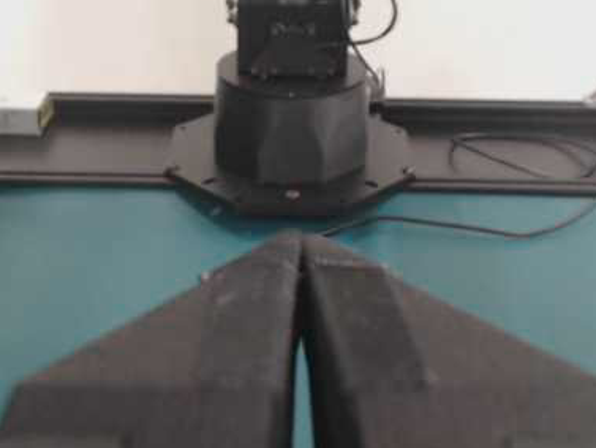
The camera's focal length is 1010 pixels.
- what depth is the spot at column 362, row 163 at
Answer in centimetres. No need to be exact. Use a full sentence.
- The camera is separated from the spot at column 362, row 163 by 81 cm.
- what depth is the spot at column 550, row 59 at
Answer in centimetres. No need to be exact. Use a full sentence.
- The camera is separated from the spot at column 550, row 59 by 135 cm.
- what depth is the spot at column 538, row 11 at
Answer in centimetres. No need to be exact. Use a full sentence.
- The camera is separated from the spot at column 538, row 11 by 131 cm.
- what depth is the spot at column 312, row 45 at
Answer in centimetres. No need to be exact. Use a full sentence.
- The camera is separated from the spot at column 312, row 45 by 75 cm.
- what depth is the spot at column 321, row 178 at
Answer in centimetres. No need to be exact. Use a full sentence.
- The camera is separated from the spot at column 321, row 178 by 78 cm.
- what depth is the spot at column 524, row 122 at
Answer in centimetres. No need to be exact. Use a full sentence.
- The camera is separated from the spot at column 524, row 122 by 93 cm.
